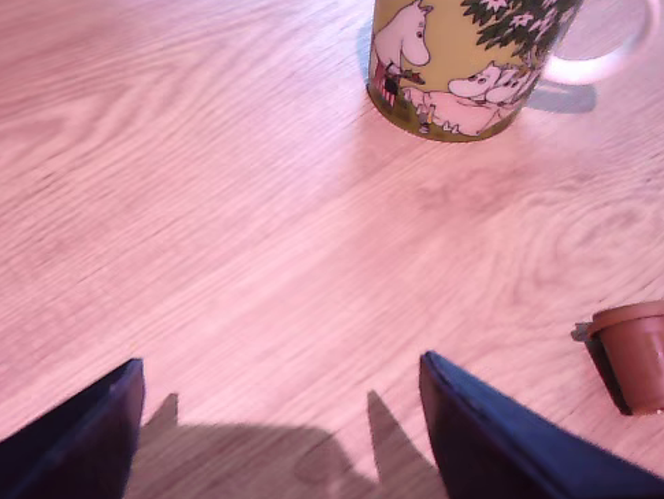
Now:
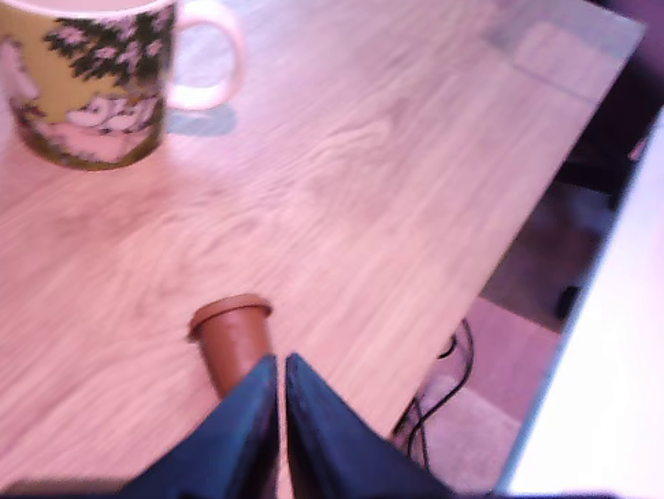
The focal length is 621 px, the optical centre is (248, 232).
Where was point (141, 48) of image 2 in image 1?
[556, 16]
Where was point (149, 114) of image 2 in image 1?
[527, 86]
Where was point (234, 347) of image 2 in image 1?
[656, 359]
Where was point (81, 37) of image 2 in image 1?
[504, 2]
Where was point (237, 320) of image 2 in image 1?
[658, 328]
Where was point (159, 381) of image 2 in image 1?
[547, 376]
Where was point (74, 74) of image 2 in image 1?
[479, 41]
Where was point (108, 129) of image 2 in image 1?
[485, 100]
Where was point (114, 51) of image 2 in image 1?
[530, 18]
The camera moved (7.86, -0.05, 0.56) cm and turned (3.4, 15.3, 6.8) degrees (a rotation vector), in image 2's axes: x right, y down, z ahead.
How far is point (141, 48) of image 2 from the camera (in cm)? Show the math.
Same point in image 1: (556, 16)
Lens distortion: small
With the camera's turn undone = (556, 16) rotated by (-3.4, -15.3, -6.8) degrees = (344, 50)
Disparity in x = 344 - 141 = 203 px
Pixels from centre = 344 - 248 = 96 px
Depth = (focal length × move right - pixels from centre × move ahead) / disparity = (621 × 7.86 - 96 × 0.56) / 203 = (4881.06 - 53.76) / 203 = 4827.3 / 203 = 23.8 cm
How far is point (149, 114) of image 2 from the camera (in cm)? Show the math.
Same point in image 1: (527, 86)
Lens distortion: small
With the camera's turn undone = (527, 86) rotated by (-3.4, -15.3, -6.8) degrees = (328, 114)
Disparity in x = 328 - 149 = 179 px
Pixels from centre = 328 - 248 = 80 px
Depth = (focal length × move right - pixels from centre × move ahead) / disparity = (621 × 7.86 - 80 × 0.56) / 179 = (4881.06 - 44.8) / 179 = 4836.26 / 179 = 27.0 cm
